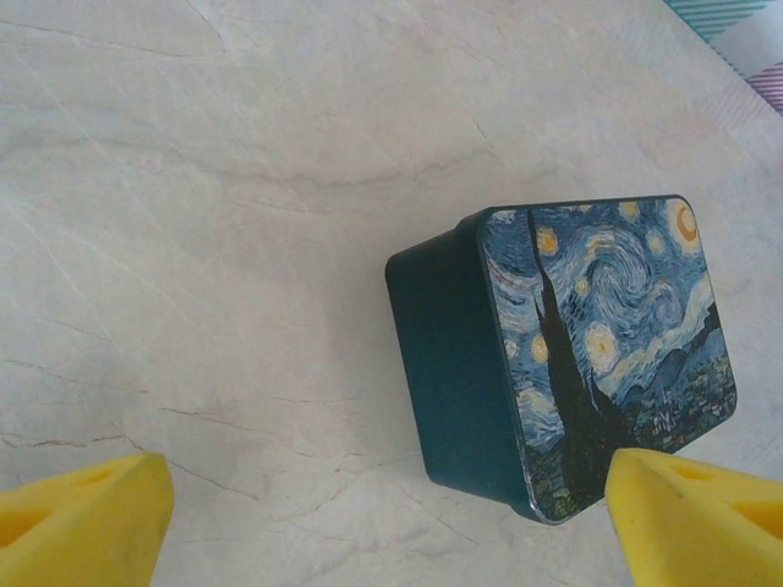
need to line the fingers up with the Starry-Night tin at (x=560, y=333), which way, left or right? -> right
Report the depth value at the Starry-Night tin. Answer in mm. A rough figure will do. Just the number. -> 203
